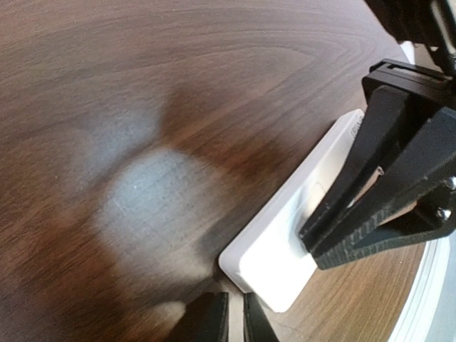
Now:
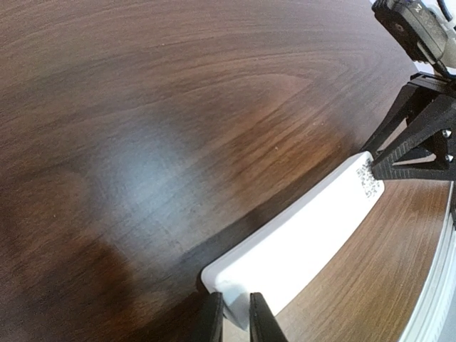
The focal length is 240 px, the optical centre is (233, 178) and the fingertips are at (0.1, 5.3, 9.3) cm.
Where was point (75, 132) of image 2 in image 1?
[82, 88]
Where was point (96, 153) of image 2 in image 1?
[105, 110]
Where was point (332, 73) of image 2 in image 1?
[332, 53]
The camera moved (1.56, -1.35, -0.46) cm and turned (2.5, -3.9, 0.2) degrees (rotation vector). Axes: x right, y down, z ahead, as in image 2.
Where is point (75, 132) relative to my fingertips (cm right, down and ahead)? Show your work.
Same point in image 1: (82, 88)
Lens distortion: large, but it has little effect on this depth
Without the rotation = (82, 88) rotated by (-2.5, 3.9, -0.2) degrees = (106, 103)
Parallax in x = 106 - 75 = 31 px
Pixels from centre = 106 - 233 = -127 px
Depth = (focal length · move right - pixels from centre · move ahead) / parallax = (240 · 1.56 - (-127) · (-0.46)) / 31 = (374.4 - 58.42) / 31 = 315.98 / 31 = 10.2 cm
Right of the camera ≈ -8.0 cm
Down from the camera ≈ -2.3 cm
Offset = (right, down, depth) - fingertips = (-8.0, -2.3, 10.2) - (0.1, 5.3, 9.3) = (-8.1, -7.6, 0.9) cm
Between the fingers? no
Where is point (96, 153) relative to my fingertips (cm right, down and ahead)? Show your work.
Same point in image 1: (105, 110)
Lens distortion: large, but it has little effect on this depth
Without the rotation = (105, 110) rotated by (-2.5, 3.9, -0.2) degrees = (126, 124)
Parallax in x = 126 - 96 = 30 px
Pixels from centre = 126 - 233 = -107 px
Depth = (focal length · move right - pixels from centre · move ahead) / parallax = (240 · 1.56 - (-107) · (-0.46)) / 30 = (374.4 - 49.22) / 30 = 325.18 / 30 = 10.8 cm
Right of the camera ≈ -7.0 cm
Down from the camera ≈ -1.3 cm
Offset = (right, down, depth) - fingertips = (-7.0, -1.3, 10.8) - (0.1, 5.3, 9.3) = (-7.1, -6.6, 1.5) cm
Between the fingers? no
